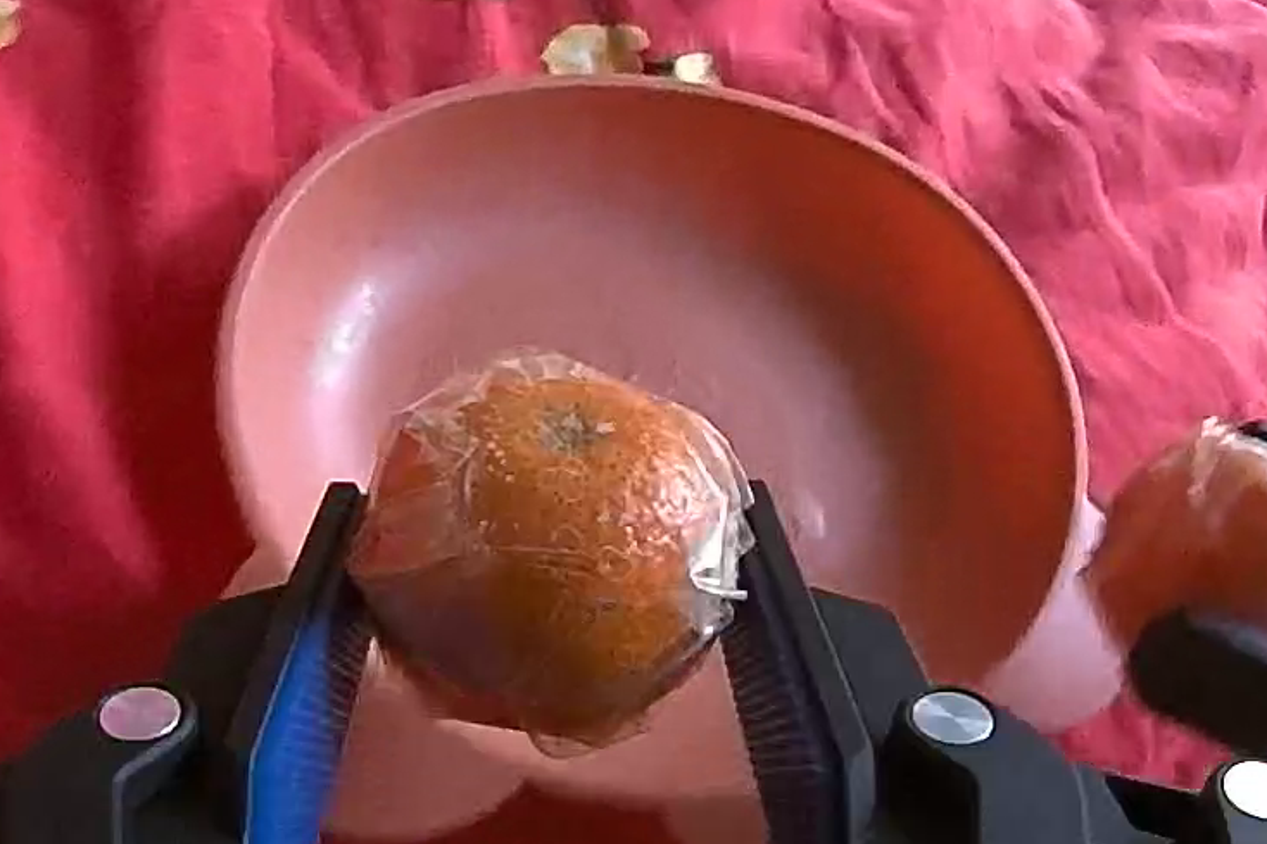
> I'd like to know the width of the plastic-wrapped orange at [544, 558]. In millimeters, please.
36
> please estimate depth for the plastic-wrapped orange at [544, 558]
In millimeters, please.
92
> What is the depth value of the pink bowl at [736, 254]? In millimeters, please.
212
